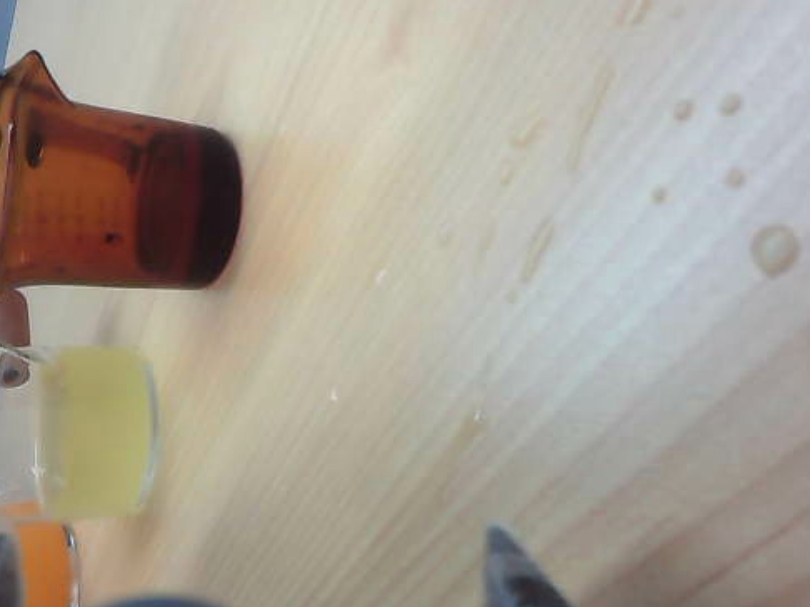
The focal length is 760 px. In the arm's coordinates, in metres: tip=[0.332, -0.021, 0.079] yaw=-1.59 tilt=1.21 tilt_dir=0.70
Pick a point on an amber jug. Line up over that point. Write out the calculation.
Amber jug: at (97, 209)
Spot straight below the gripper: (521, 526)
Error right in the picture ≈ -0.097 m
Error up in the picture ≈ 0.067 m
Picture right, in the arm's axes = (cos(yaw), sin(yaw)) = (cos(-1.59), sin(-1.59)) = (-0.019, -1.000)
Picture up, in the arm's axes = (-sin(yaw), cos(yaw)) = (1.000, -0.019)
Move = error right × picture right + error up × picture up = -0.097 × (-0.019, -1.000) + 0.067 × (1.000, -0.019) = (0.069, 0.096) m
New position = tip + move = (0.332, -0.021) + (0.069, 0.096) = (0.401, 0.075) m
Distance to move = √(0.069² + 0.096²) = 0.118 m
Lined up already (within 0.02 m)? 0.118 ≥ 0.02, so no
